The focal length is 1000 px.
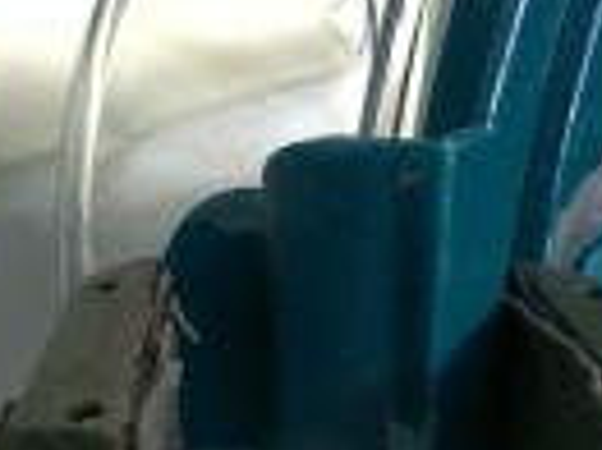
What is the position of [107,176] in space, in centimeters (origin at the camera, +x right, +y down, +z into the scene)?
(-3.0, -0.7, 15.6)

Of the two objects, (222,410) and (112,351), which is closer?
(112,351)

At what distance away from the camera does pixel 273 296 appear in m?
0.098

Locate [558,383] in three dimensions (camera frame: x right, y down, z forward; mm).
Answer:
(22, 14, 88)

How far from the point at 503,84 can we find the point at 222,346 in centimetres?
3.9

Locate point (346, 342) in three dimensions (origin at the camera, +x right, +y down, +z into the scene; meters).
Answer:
(0.004, 0.011, 0.094)

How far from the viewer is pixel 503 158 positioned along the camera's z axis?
9.7 centimetres

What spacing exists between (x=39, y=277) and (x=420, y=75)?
0.495ft

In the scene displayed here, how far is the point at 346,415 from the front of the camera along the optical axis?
9.6 centimetres

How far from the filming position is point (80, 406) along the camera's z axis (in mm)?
76

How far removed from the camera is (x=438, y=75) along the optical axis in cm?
10.3

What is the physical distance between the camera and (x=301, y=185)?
0.306 feet

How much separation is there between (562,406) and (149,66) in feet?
0.313

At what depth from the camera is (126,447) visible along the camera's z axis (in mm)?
75

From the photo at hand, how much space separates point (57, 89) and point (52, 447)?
0.636 feet

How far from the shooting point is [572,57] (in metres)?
0.111

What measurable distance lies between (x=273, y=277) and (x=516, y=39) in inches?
1.32

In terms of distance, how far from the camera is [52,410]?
75 millimetres
